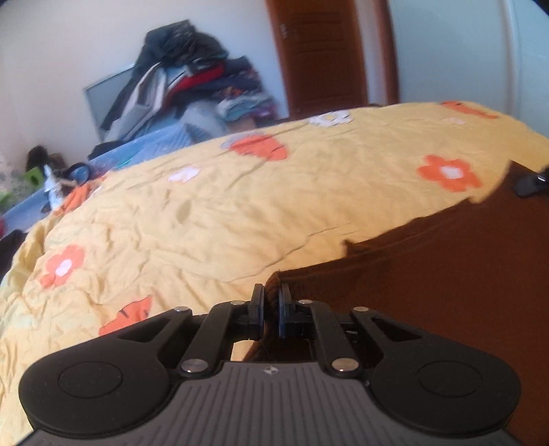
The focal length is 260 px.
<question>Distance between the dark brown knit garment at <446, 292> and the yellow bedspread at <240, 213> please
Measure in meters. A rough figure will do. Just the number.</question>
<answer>0.2</answer>
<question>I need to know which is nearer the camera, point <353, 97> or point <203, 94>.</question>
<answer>point <203, 94></answer>
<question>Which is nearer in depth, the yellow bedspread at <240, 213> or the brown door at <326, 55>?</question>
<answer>yellow bedspread</answer>
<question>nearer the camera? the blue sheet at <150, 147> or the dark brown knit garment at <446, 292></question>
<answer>dark brown knit garment</answer>
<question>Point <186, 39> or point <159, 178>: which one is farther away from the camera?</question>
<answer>point <186, 39></answer>
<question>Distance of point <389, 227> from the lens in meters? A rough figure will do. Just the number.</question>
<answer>0.2</answer>
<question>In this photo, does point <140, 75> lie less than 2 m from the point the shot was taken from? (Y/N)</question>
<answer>Y</answer>
